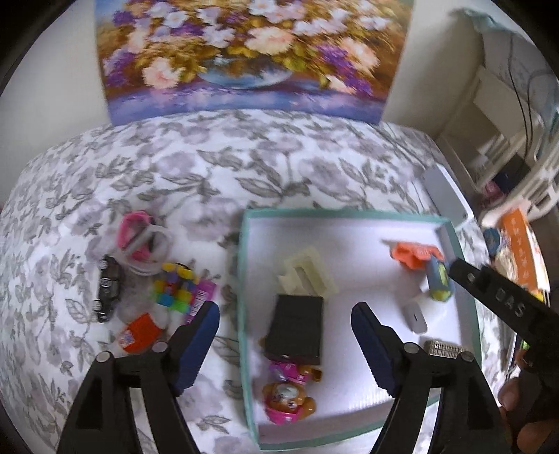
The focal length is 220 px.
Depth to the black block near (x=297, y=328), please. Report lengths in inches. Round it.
6in.
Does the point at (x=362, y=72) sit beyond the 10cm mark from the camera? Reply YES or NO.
YES.
